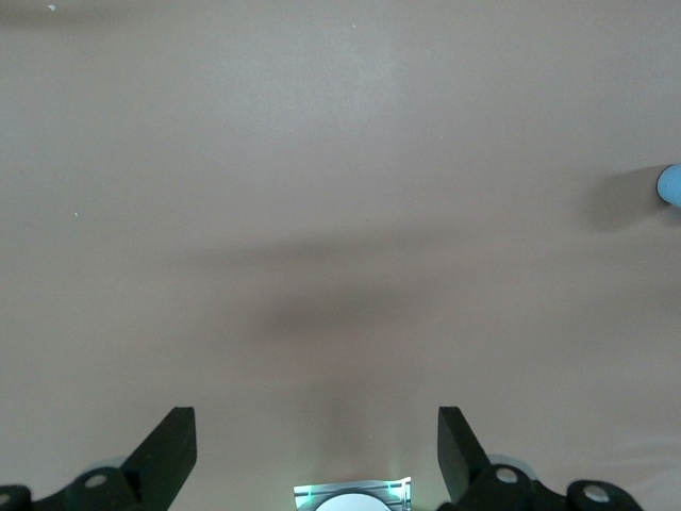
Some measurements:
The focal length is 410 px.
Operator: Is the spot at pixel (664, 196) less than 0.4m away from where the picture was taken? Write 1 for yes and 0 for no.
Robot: 0
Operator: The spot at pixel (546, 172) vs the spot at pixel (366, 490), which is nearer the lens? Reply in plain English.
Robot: Between the spot at pixel (546, 172) and the spot at pixel (366, 490), the one closer to the camera is the spot at pixel (546, 172).
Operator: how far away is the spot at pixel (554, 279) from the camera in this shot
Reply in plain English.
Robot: The distance from the camera to the spot at pixel (554, 279) is 0.602m.
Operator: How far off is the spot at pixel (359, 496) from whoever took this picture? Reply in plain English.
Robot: In this image, the depth of the spot at pixel (359, 496) is roughly 0.677m.
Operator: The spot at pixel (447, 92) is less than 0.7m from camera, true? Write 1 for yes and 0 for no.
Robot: 1
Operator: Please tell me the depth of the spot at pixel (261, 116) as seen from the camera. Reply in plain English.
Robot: Relative to the camera, the spot at pixel (261, 116) sits at a depth of 0.525m.
